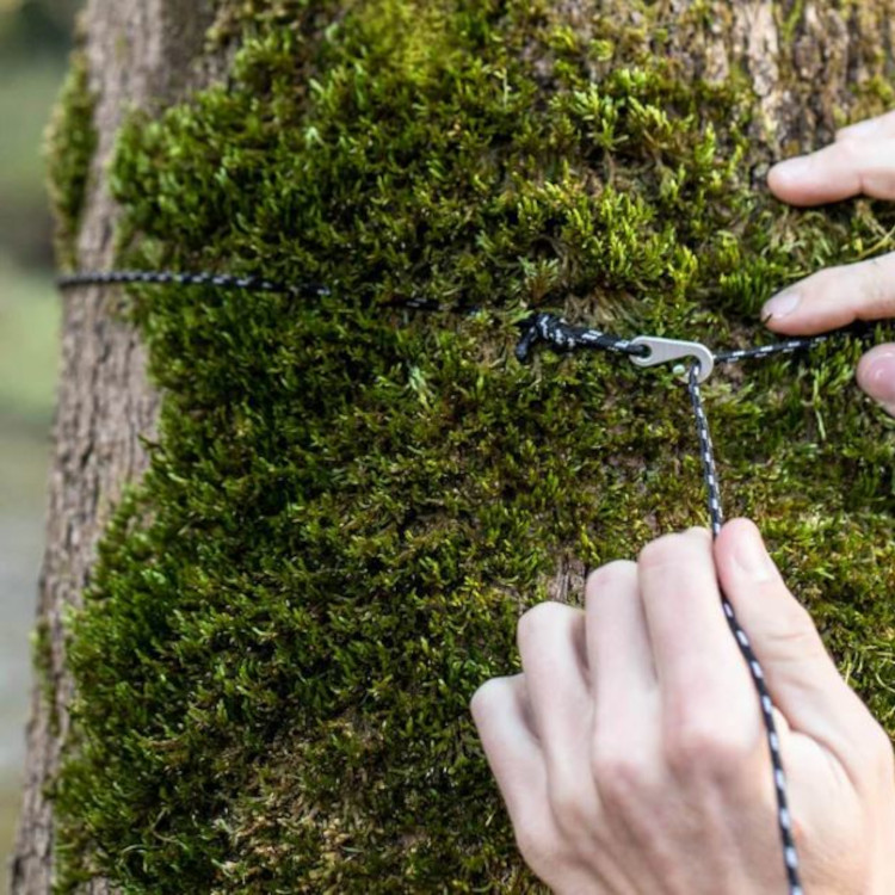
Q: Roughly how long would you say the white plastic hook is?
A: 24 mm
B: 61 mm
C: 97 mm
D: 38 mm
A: A
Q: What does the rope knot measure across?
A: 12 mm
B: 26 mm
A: A
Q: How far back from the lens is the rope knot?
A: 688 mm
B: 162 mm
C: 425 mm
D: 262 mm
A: C
